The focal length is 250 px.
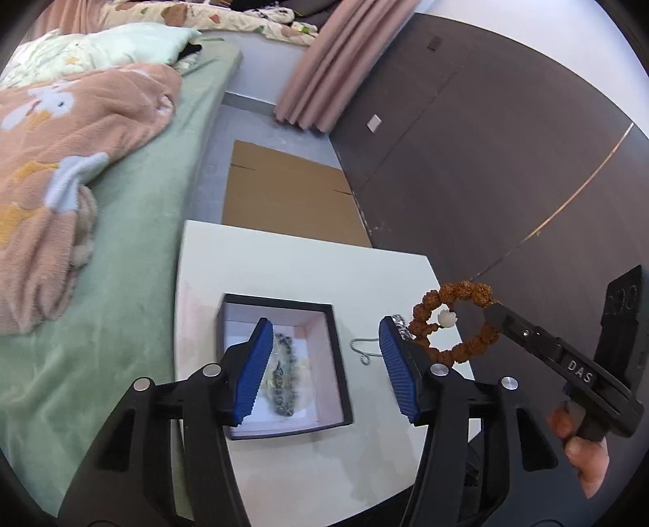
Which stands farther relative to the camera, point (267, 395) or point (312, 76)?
point (312, 76)

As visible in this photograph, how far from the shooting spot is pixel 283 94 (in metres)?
1.319

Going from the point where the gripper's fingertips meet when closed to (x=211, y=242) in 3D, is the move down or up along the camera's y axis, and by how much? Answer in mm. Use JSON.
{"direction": "up", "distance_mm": 56}

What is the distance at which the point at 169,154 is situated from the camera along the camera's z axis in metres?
0.329

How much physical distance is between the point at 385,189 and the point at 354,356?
1018mm

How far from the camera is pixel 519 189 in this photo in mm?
590

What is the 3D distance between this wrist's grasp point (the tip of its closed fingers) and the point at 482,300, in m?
0.136

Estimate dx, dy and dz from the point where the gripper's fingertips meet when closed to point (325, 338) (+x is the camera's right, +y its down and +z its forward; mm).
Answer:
(0, 41, 103)

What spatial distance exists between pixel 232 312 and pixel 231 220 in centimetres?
75.1

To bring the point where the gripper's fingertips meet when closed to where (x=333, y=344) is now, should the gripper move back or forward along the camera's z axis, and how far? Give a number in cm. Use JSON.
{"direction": "forward", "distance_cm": 9.5}

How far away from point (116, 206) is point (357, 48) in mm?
1541

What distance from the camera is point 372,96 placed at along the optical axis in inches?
51.33

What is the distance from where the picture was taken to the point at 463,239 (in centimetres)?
77.6

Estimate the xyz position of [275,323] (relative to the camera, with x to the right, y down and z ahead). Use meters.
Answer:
(-0.052, 0.066, 0.253)

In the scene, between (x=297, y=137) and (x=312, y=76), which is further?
(x=297, y=137)

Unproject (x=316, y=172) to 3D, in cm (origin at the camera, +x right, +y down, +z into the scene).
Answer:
(-4.4, -49.2, 135.5)

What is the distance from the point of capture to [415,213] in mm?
982

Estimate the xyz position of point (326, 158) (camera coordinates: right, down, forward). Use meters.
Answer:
(0.010, -0.648, 1.511)

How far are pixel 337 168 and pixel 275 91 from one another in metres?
0.700

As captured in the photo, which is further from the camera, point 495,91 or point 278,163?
point 278,163

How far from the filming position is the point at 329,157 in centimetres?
155.2

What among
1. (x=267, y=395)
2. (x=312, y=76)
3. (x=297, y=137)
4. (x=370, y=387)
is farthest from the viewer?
(x=297, y=137)

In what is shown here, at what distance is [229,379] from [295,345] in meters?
0.190

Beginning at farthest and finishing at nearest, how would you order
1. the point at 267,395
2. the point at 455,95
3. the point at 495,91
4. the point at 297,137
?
the point at 297,137, the point at 455,95, the point at 495,91, the point at 267,395

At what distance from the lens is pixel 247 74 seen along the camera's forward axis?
122.0cm

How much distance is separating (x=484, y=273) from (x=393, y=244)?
455 mm

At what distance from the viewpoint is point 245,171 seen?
3.534 feet
